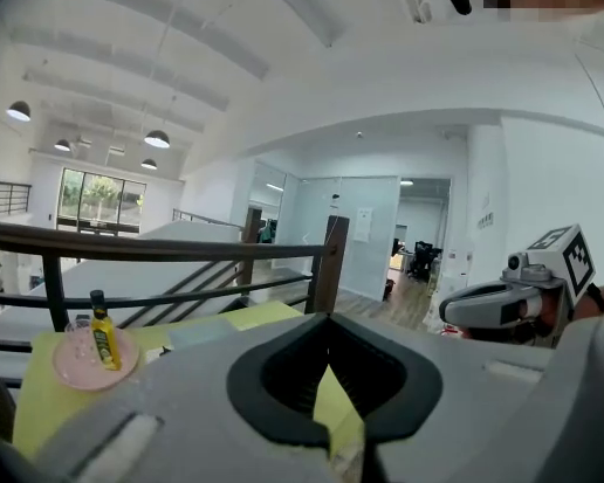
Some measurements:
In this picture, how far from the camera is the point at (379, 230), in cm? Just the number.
309

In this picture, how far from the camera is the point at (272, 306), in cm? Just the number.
86

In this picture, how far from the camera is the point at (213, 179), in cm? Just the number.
375

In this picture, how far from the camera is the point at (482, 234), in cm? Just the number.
119

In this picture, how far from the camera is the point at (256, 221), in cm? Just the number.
239

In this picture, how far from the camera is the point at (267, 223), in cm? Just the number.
513

